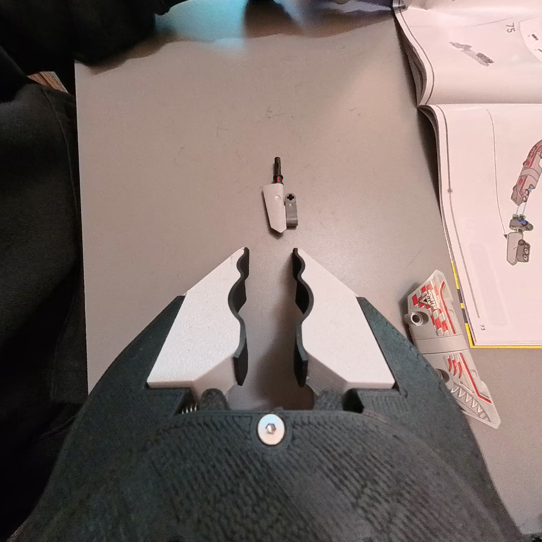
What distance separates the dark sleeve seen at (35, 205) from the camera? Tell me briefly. Estimated at 14.8cm.
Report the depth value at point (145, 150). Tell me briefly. Somewhere near 17.7cm.
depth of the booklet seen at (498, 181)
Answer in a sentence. That's 15.9cm.
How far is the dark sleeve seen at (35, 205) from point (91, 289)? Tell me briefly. About 6.6cm apart.
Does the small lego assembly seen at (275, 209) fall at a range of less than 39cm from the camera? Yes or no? yes
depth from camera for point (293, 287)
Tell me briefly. Roughly 15.0cm.
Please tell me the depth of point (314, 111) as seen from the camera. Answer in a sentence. The camera is 18.9cm from point (314, 111).
